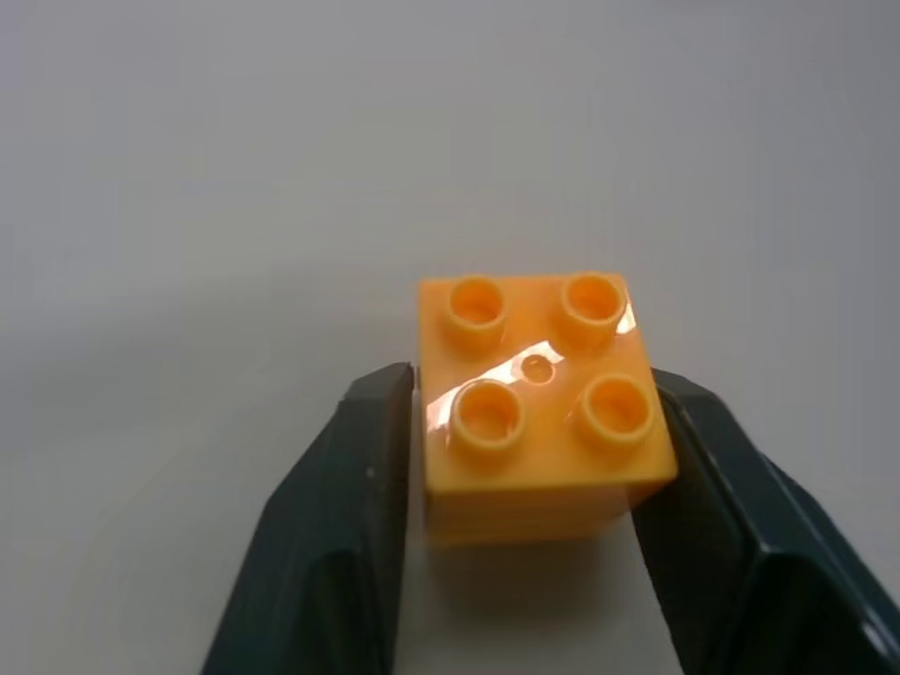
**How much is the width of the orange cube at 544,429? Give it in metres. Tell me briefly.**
To fit around the orange cube at 544,429, the fingers should spread 0.031 m.

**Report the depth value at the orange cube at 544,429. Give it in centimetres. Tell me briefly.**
The camera sees the orange cube at 544,429 at a depth of 7.5 cm.

